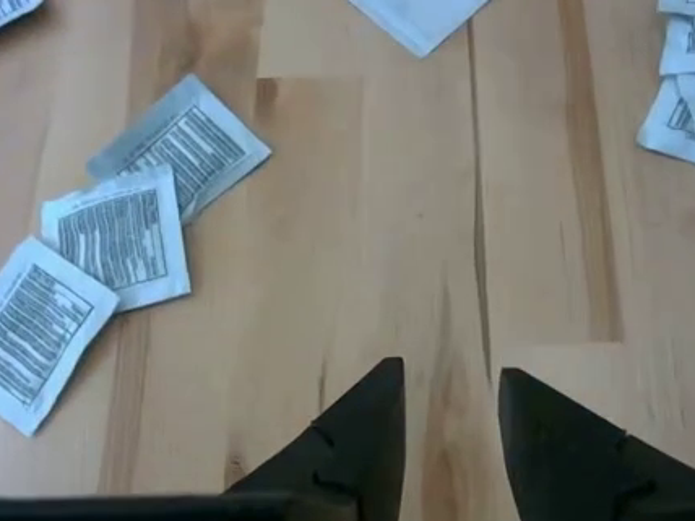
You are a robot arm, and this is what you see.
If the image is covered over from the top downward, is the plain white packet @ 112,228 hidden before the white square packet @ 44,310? yes
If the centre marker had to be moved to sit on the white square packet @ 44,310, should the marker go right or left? left
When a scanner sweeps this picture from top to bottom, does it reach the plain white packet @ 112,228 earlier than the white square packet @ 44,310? yes
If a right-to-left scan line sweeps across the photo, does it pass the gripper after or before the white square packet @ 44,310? before
